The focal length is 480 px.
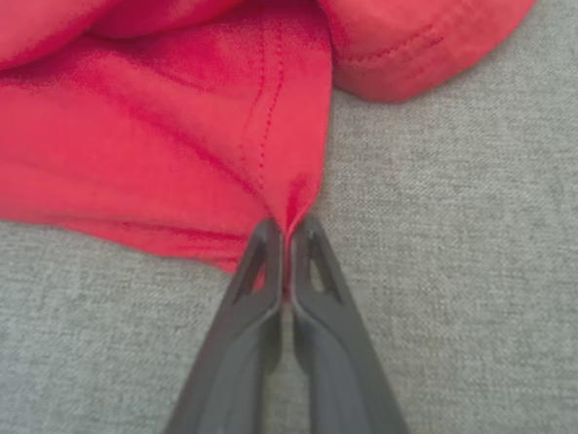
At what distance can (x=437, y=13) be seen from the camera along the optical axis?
0.388ft

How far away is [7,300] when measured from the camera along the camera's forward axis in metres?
0.108

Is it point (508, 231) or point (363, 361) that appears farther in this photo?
point (508, 231)

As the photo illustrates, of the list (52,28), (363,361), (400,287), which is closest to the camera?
(363,361)

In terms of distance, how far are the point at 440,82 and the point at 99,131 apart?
0.090m

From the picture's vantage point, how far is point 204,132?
11.5 cm

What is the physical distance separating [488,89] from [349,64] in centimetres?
4.0

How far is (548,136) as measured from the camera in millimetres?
119

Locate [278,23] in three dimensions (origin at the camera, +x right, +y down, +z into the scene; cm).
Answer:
(-0.3, -5.1, 12.5)

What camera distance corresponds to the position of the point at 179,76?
126 millimetres

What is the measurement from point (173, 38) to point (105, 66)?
0.020 m

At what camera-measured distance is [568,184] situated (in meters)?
0.111

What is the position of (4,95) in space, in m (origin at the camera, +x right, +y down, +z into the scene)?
(-0.077, -0.033, 0.128)

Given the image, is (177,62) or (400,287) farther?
(177,62)

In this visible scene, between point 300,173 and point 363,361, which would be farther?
point 300,173

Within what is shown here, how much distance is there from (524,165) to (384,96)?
0.039m

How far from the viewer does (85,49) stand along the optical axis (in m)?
0.128

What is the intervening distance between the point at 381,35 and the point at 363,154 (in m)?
0.030

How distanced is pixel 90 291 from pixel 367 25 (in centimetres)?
8.9

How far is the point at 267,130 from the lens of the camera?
11.1 cm

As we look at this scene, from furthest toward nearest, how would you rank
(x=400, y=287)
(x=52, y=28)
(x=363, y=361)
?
(x=52, y=28) → (x=400, y=287) → (x=363, y=361)

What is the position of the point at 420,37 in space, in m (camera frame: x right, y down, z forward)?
(0.033, -0.045, 0.118)

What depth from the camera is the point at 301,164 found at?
107mm
